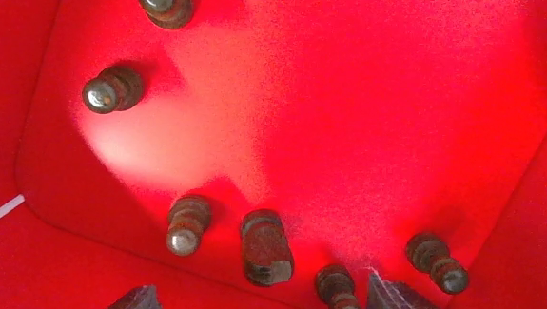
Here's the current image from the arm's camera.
Tell me the distance from the viewpoint to the spot at (135,44). I need it in centimetres. Tell me briefly.
Answer:
Looks like 14.0 cm.
If I'm looking through this camera, how far away is the spot at (87,285) (centimetres)? Tell me briefly.
Answer:
Maybe 13.7 cm.
What's the camera's distance to the spot at (347,26) (centimetres)? Tell me briefly.
Answer:
Roughly 14.5 cm from the viewpoint.
What is the true 3D distance from the spot at (87,285) to the spot at (135,44) (centimetres)? Tell me briefly.
Answer:
roughly 8.5 cm
